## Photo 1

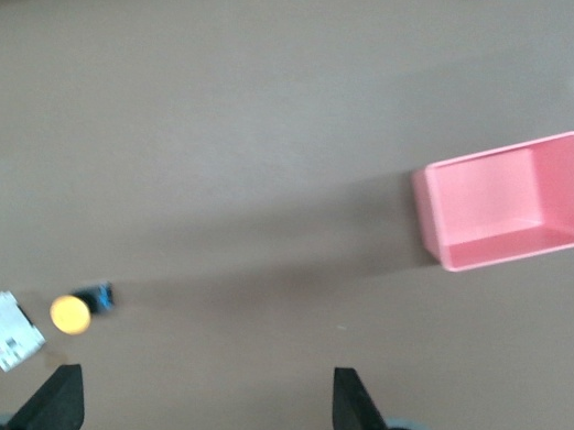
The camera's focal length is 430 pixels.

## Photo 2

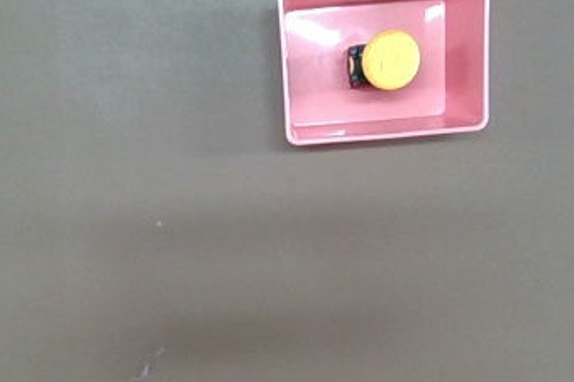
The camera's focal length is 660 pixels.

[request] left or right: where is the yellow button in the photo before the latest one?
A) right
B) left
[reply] B)
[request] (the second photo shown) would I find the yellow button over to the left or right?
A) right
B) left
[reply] A)
